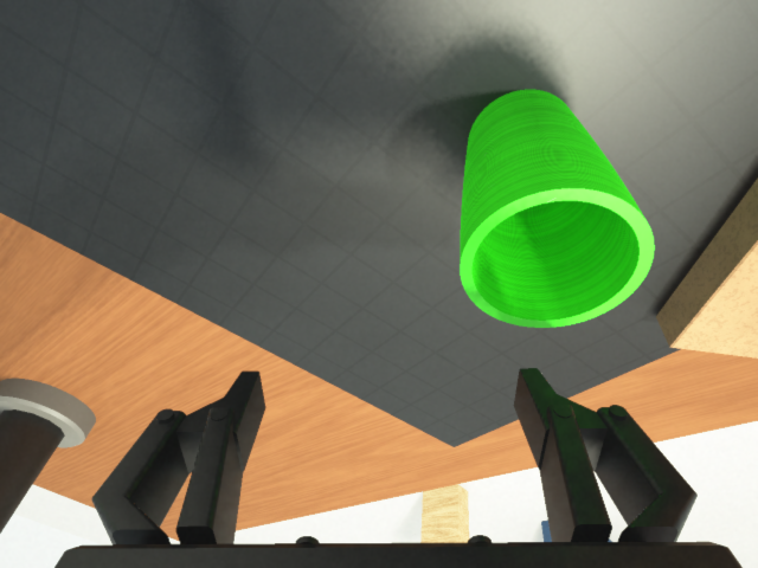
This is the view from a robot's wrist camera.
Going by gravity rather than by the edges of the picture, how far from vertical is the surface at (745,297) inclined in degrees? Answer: 90
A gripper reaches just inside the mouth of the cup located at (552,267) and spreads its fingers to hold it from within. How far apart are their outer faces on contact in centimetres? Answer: 4.8
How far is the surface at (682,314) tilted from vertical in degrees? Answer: 0
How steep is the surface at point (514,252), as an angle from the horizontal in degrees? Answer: 87
